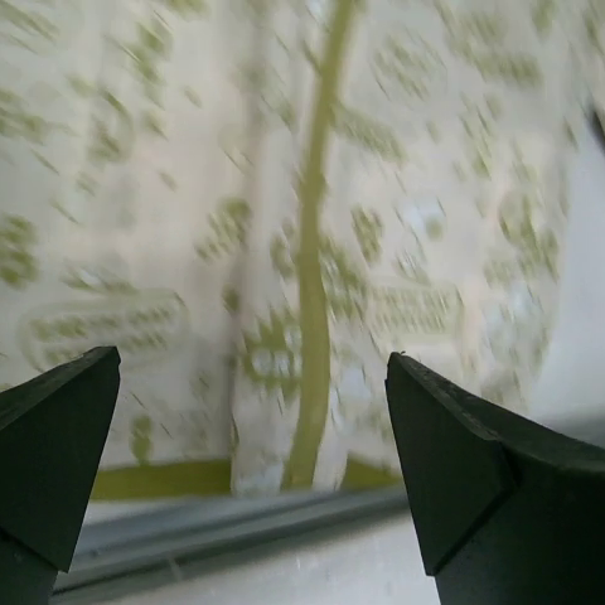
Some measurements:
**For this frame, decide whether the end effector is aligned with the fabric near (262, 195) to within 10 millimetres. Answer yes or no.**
no

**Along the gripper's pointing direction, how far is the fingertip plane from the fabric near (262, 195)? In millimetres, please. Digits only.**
127

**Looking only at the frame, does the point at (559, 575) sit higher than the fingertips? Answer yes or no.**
no

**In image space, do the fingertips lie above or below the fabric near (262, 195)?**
below

